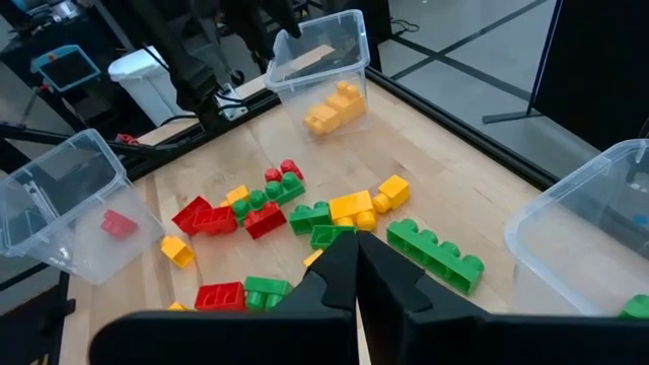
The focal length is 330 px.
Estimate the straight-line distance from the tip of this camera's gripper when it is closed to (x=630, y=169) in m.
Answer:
0.352

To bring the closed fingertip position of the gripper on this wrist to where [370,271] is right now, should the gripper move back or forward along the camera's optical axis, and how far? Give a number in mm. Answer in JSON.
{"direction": "back", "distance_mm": 29}

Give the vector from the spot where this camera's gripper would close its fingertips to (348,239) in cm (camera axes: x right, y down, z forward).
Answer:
(-0.4, -0.3, -1.4)

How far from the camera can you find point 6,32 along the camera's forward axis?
2333 mm

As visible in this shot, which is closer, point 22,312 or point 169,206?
point 169,206

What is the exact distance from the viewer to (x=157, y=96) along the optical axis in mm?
2232

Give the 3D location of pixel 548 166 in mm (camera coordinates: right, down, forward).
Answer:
(1005, -80, 1467)

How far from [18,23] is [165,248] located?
2.765 m

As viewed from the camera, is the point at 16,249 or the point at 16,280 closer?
the point at 16,249

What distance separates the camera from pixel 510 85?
191.6cm

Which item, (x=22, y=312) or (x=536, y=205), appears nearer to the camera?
(x=536, y=205)

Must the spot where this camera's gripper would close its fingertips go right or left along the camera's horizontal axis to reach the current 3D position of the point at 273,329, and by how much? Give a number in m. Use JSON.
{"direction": "left", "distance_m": 0.016}

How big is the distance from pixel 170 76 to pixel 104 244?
1.158ft

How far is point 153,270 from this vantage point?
0.549m

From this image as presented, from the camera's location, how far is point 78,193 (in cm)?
66.6

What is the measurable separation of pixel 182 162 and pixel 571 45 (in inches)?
61.80

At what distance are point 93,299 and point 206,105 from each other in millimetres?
433

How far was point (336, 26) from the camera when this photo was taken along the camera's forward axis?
717 millimetres

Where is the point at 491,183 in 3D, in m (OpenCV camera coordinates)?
(0.250, -0.002, 0.491)

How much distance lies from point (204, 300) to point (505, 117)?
1796mm

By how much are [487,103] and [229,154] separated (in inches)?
65.23

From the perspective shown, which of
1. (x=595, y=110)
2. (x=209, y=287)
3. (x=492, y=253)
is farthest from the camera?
(x=595, y=110)

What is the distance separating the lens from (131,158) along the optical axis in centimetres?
75.7

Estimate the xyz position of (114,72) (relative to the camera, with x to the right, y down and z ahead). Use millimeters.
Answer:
(-1389, -734, 2127)

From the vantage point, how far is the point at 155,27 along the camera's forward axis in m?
0.595

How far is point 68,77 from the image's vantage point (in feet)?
7.366

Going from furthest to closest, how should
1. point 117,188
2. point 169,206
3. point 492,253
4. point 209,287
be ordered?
point 169,206, point 117,188, point 209,287, point 492,253
